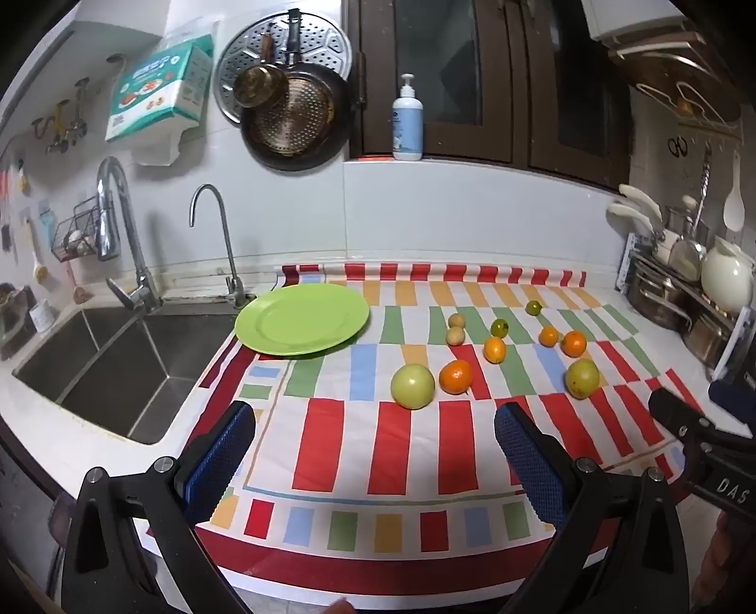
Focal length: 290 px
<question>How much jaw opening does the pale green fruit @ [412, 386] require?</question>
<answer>about 1.9 in</answer>
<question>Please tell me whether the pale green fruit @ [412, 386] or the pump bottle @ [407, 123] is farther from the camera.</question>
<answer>the pump bottle</answer>
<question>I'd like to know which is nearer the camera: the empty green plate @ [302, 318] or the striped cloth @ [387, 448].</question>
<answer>the striped cloth</answer>
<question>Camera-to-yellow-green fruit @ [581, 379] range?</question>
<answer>about 11.3 in</answer>
